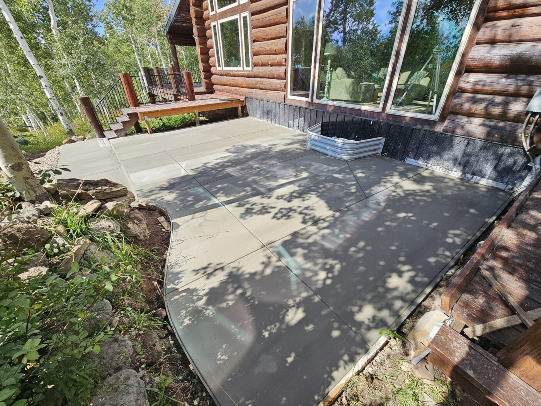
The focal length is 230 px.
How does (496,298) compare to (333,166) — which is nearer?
(496,298)

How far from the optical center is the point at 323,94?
5.98m

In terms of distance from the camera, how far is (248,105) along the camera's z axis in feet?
28.8

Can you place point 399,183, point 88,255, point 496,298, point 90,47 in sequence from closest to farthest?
point 496,298, point 88,255, point 399,183, point 90,47

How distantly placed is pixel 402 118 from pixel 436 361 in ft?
14.8

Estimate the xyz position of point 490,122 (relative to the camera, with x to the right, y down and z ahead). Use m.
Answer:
(3.52, -1.29, 3.60)

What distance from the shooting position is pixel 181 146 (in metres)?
6.18

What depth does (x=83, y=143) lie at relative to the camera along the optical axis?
22.9 ft

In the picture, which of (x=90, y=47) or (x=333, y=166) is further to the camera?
(x=90, y=47)

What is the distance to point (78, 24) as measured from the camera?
619 inches

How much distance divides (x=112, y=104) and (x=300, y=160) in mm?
8789

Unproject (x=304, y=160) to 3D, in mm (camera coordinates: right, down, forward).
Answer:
(750, -939, 5000)

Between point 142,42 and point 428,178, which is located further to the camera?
point 142,42

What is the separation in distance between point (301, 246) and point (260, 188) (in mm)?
1628

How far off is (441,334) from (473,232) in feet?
7.16

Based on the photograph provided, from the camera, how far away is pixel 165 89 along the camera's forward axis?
1159cm

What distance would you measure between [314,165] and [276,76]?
3966mm

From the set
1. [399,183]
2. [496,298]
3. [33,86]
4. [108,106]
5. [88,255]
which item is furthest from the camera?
[33,86]

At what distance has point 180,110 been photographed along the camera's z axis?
7531mm

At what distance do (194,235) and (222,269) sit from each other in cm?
76

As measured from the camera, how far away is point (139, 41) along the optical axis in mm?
27266

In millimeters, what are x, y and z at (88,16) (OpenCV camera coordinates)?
(-14999, -15318, 18547)

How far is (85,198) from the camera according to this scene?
2.96 meters
